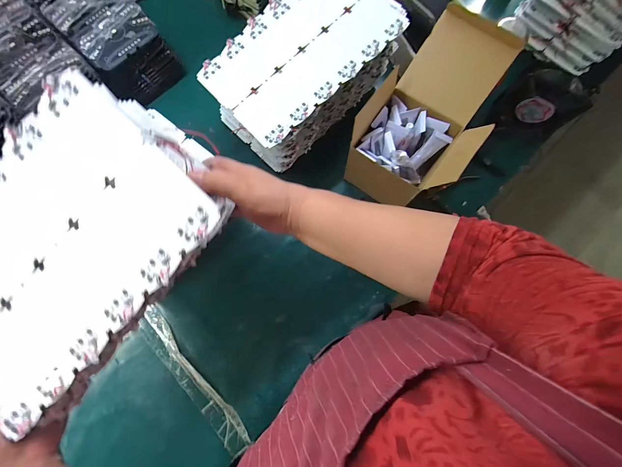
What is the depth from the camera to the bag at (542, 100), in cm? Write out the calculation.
Edge pixels: (497, 129), (571, 75)
Real size parallel to the image plane ≈ 17.7 cm
Size in pixels = √((571 - 497)² + (129 - 75)²) = 92 px
Focal length ≈ 280 px
Distance from the camera = focal length · real size / size in pixels = 280 · 17.7 / 92 = 53.9 cm
